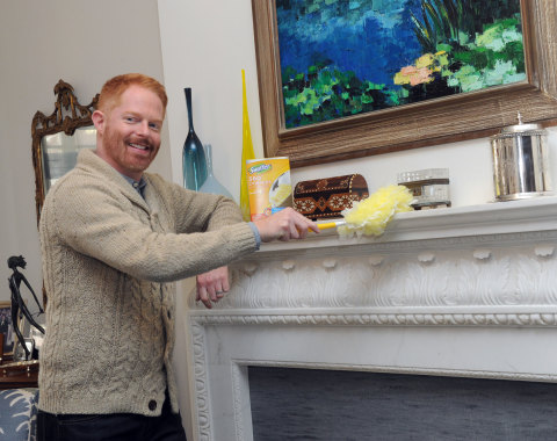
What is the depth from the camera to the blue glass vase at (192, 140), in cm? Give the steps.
Opposite edges: (190, 88), (194, 190)
Real size parallel to the image plane ≈ 34.8 cm
Apparent size = √((194 - 190)² + (190 - 88)²) = 102 px
Focal length ≈ 690 px
Distance = focal length · real size / apparent size = 690 · 34.8 / 102 = 235.4 cm
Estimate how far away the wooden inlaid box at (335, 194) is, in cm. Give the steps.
Opposite edges: (293, 202), (369, 191)
Real size parallel to the image plane ≈ 22.1 cm
Apparent size = √((369 - 293)² + (202 - 191)²) = 77 px
Distance = focal length · real size / apparent size = 690 · 22.1 / 77 = 198.0 cm
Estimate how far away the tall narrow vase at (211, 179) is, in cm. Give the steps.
Opposite edges: (208, 144), (231, 199)
Real size parallel to the image plane ≈ 20.0 cm
Apparent size = √((231 - 208)² + (199 - 144)²) = 60 px
Distance = focal length · real size / apparent size = 690 · 20.0 / 60 = 230.0 cm
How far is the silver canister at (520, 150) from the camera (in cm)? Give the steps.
Opposite edges: (518, 110), (525, 198)
Real size parallel to the image plane ≈ 20.6 cm
Apparent size = √((525 - 518)² + (198 - 110)²) = 88 px
Distance = focal length · real size / apparent size = 690 · 20.6 / 88 = 161.5 cm
